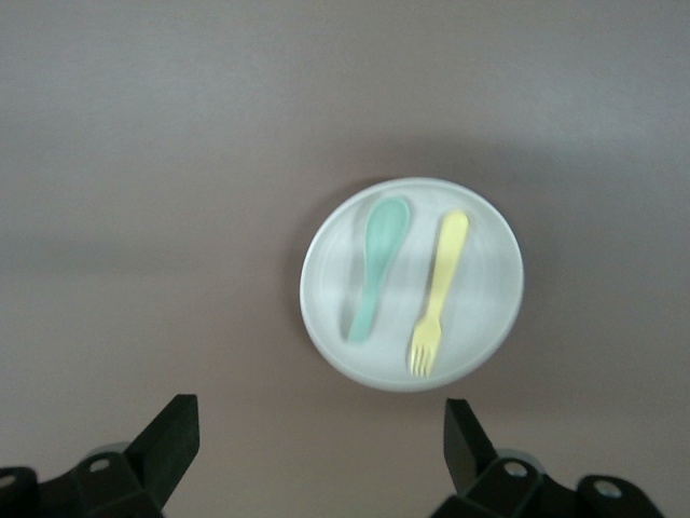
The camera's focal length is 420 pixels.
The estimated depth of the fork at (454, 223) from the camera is 370 mm.
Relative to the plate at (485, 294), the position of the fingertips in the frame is lower.
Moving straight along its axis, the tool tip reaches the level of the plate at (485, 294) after 230 mm.
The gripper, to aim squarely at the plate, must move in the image up.
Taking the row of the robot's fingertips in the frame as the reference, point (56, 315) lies above it.
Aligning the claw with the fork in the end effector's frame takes 104 mm right and 79 mm up.
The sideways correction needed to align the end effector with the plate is 139 mm right.
